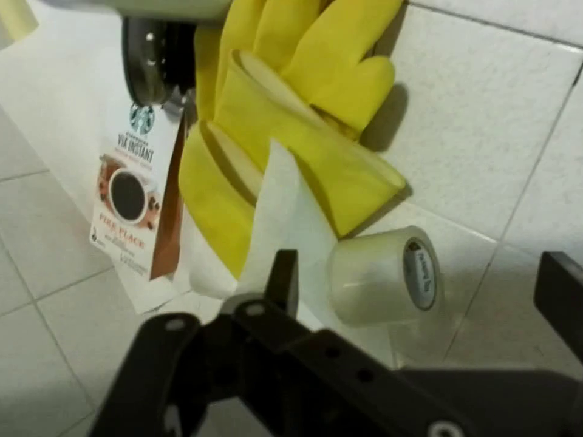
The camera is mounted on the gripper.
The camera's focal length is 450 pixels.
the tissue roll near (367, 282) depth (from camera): 24 centimeters
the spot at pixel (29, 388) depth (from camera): 38 centimeters
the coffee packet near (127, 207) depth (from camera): 41 centimeters
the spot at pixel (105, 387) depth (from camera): 42 centimeters
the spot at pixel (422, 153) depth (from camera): 26 centimeters
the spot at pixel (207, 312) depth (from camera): 43 centimeters
